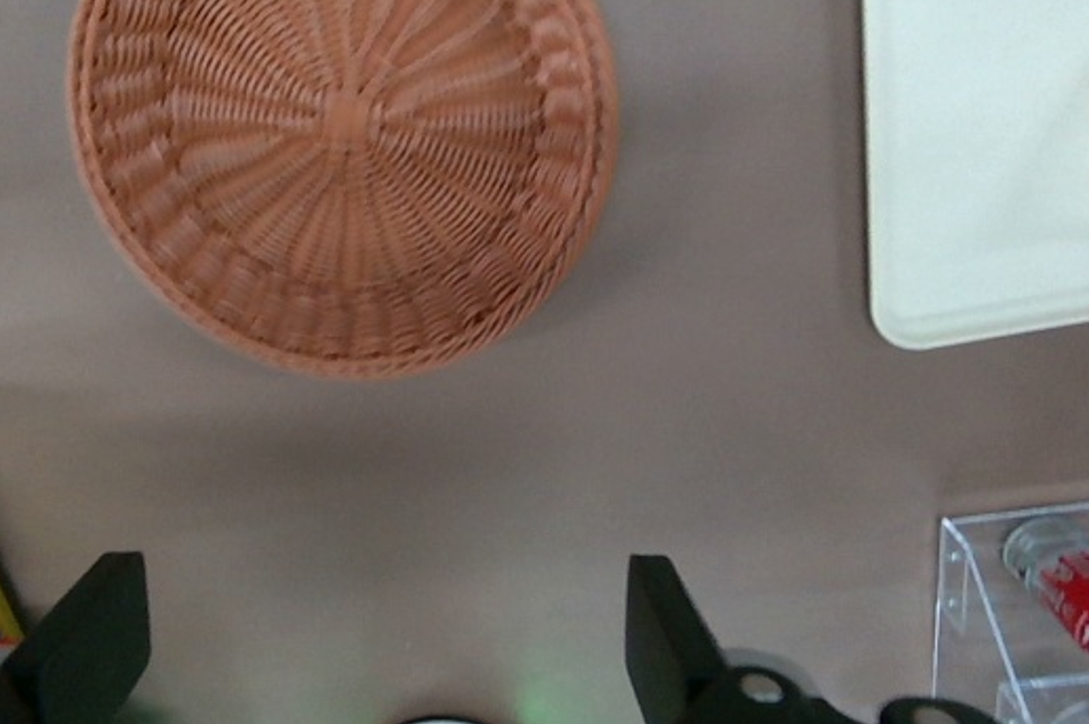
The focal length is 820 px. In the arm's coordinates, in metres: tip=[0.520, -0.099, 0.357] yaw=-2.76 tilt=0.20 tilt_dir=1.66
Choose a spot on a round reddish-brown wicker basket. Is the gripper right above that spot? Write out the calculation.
Round reddish-brown wicker basket: pixel (344, 93)
Going straight down, the gripper lands at: (464, 188)
Offset right in the picture ≈ -0.068 m
Offset up in the picture ≈ 0.056 m
Picture right, in the arm's axes = (cos(yaw), sin(yaw)) = (cos(-2.76), sin(-2.76)) = (-0.928, -0.372)
Picture up, in the arm's axes = (-sin(yaw), cos(yaw)) = (0.372, -0.928)
Move = offset right × picture right + offset up × picture up = -0.068 × (-0.928, -0.372) + 0.056 × (0.372, -0.928) = (0.084, -0.027) m
Target = tip + move = (0.520, -0.099) + (0.084, -0.027) = (0.604, -0.126) m
Distance to move = √(0.084² + (-0.027)²) = 0.088 m
Lined up (within 0.02 m)? 0.088 ≥ 0.02, so no
